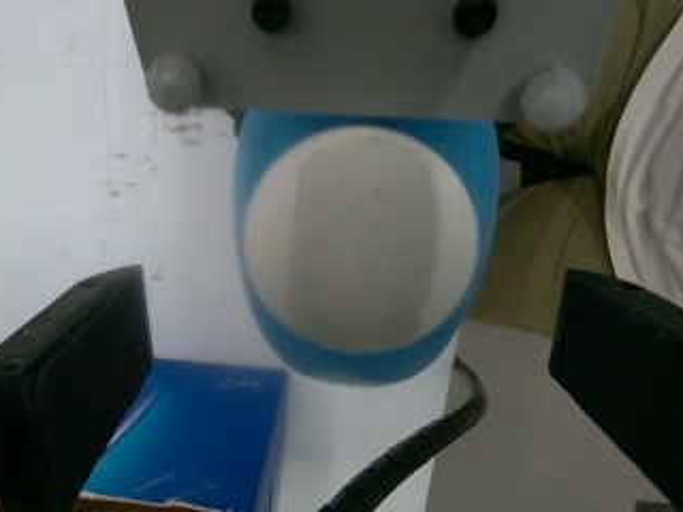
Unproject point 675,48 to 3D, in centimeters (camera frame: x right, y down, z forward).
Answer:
(27.5, -17.2, 40.6)

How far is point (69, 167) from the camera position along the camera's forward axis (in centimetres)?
35.9

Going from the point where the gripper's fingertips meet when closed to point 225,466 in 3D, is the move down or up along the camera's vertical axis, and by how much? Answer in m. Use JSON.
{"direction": "down", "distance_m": 0.123}

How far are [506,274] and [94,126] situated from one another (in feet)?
1.356

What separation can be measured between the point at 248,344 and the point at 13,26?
31.1cm

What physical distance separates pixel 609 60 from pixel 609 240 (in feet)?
0.522

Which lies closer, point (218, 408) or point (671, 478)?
point (671, 478)

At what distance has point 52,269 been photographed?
381 mm

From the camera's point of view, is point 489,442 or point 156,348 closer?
point 156,348

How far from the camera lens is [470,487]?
1108 mm

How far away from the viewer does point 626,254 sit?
1.425ft

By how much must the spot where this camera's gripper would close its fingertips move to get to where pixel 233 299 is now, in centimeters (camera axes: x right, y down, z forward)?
(-9.2, 2.9, 27.2)

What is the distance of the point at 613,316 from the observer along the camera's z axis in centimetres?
8.4

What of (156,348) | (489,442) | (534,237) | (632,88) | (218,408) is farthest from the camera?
(489,442)

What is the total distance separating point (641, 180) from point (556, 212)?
0.275ft

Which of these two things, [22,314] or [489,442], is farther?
[489,442]

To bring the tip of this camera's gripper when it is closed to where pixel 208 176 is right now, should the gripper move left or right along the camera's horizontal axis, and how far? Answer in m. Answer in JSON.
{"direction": "left", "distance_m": 0.106}

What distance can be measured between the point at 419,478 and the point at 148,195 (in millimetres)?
346

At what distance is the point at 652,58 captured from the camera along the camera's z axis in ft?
1.361

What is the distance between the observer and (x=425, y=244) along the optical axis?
8.8 centimetres

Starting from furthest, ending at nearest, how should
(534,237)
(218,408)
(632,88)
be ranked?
1. (534,237)
2. (632,88)
3. (218,408)

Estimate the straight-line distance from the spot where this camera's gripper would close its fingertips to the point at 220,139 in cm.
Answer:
27.6

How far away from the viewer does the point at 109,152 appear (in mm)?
356

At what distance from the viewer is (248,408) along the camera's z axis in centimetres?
34.3

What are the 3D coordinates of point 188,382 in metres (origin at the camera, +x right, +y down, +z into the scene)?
(-0.125, 0.104, 0.368)

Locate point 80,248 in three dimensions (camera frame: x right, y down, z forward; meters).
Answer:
(-0.222, -0.006, 0.376)

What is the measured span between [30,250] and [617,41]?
540mm
